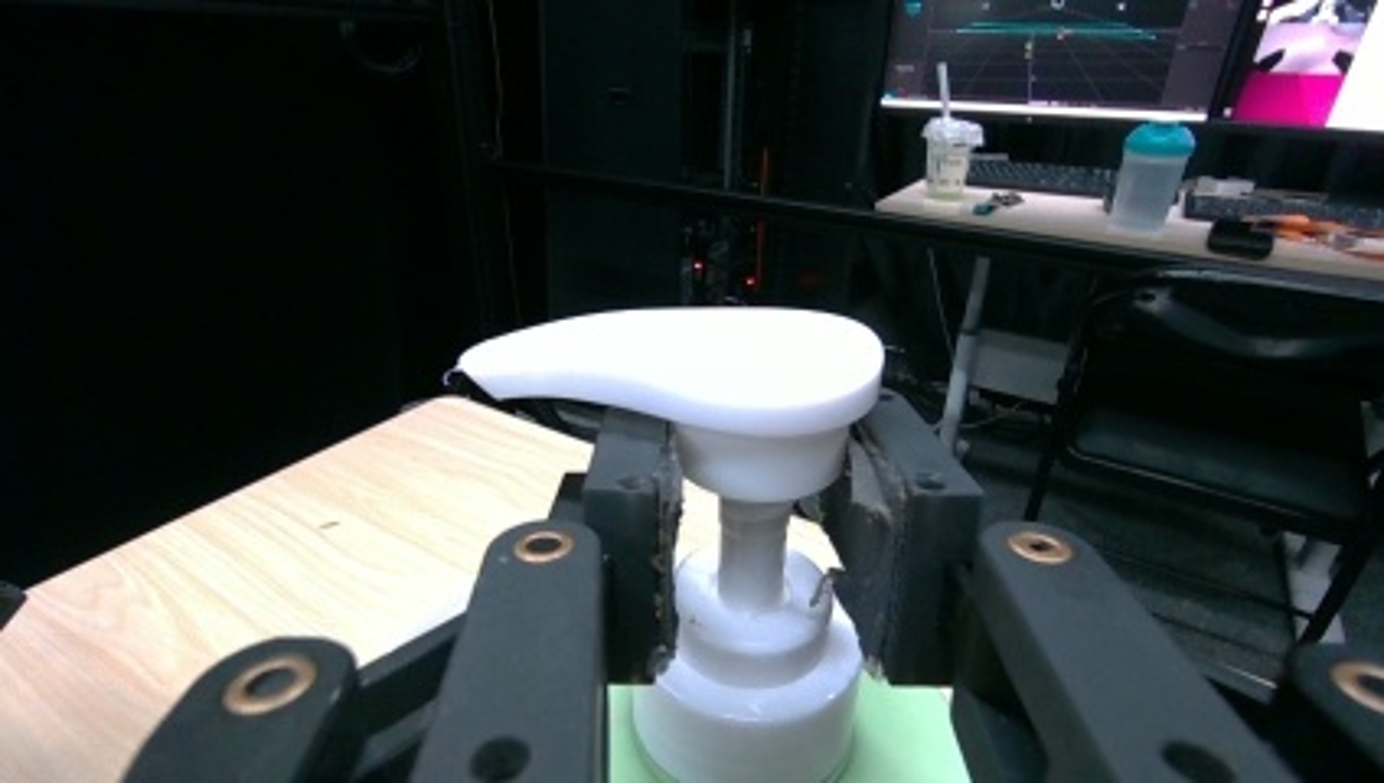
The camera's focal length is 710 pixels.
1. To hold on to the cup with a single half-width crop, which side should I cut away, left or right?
Left.
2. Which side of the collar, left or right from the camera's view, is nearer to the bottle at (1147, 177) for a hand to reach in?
Right.
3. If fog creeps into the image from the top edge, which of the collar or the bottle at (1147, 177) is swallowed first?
The bottle.
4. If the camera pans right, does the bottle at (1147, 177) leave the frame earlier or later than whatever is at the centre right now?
Later.
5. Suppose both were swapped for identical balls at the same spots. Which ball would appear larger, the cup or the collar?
The collar.
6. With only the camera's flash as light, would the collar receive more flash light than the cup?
Yes.
